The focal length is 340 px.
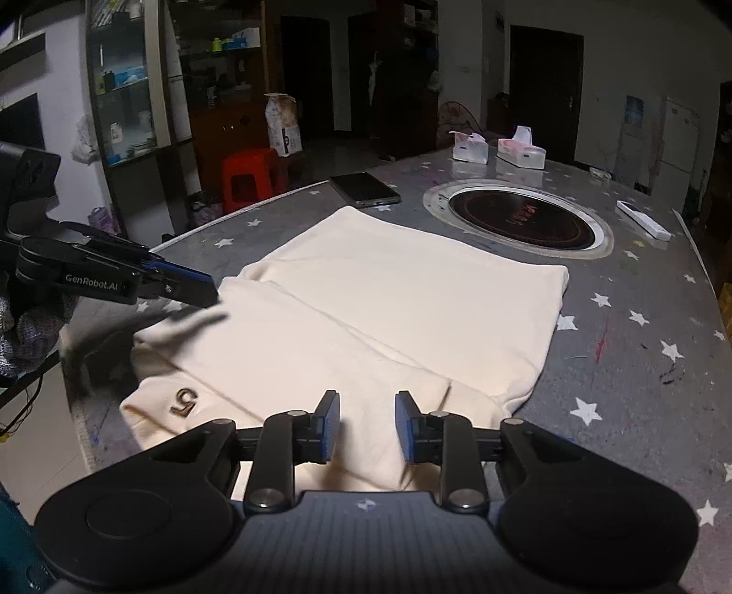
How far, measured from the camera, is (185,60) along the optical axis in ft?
4.74

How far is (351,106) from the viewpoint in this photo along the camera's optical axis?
4.33m

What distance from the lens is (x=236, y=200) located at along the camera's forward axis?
6.255 ft

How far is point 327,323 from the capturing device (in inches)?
9.47

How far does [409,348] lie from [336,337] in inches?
2.02

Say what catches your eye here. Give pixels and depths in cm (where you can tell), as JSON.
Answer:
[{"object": "burner ring", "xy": [522, 220]}, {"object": "starry table", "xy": [641, 366], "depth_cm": 21.5}]

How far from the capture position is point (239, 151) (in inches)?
76.82

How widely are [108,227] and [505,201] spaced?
6.092 feet

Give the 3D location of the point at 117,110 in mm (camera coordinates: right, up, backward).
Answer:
(-1175, 977, -1058)

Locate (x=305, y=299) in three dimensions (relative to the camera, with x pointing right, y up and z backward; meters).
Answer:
(-0.050, 0.014, -0.283)

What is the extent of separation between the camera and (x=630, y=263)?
35.5 centimetres

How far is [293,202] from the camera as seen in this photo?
513 millimetres

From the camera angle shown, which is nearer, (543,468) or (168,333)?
(543,468)

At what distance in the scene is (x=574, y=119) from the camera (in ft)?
11.12

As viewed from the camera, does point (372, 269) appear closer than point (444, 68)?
Yes

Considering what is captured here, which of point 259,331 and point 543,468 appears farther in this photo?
point 259,331

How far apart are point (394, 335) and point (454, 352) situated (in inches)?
1.78

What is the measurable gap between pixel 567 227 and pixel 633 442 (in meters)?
0.38
